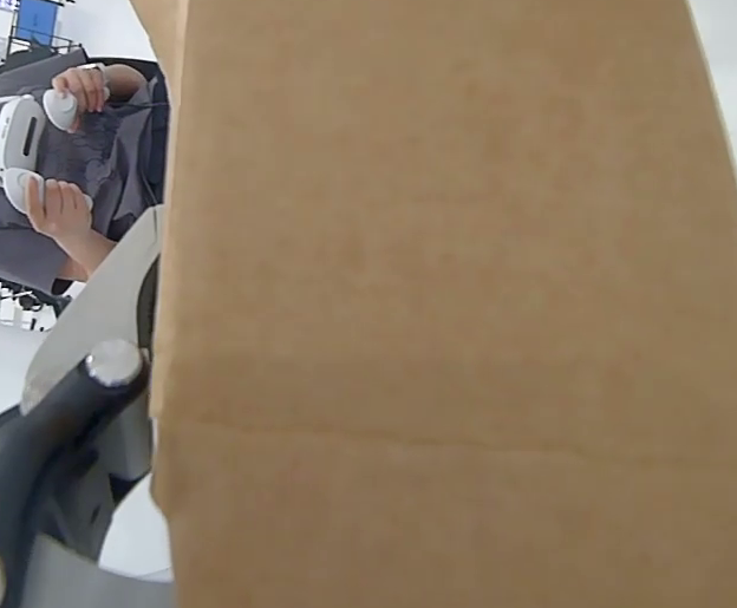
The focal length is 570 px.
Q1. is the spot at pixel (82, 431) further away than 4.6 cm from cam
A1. Yes.

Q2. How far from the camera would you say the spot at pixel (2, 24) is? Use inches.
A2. 164.9 in.

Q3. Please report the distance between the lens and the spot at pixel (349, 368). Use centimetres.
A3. 5.9 cm.

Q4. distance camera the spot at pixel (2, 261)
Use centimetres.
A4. 81.4 cm.

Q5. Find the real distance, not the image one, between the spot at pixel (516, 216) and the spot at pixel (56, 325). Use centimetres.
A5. 7.1 cm.

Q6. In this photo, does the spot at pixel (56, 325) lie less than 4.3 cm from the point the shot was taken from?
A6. No.

